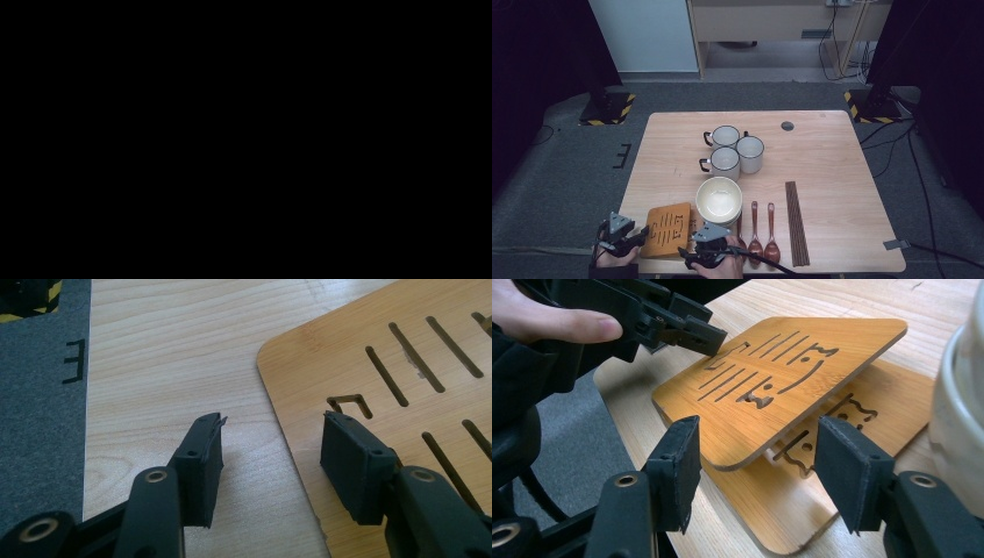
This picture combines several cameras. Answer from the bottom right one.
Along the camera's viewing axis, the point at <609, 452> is 103 cm out.
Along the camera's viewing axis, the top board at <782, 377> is 15 cm out.
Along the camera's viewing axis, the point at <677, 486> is 7 cm out.
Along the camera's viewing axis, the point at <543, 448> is 113 cm out.
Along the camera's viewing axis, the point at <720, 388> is 17 cm out.
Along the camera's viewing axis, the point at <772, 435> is 11 cm out.
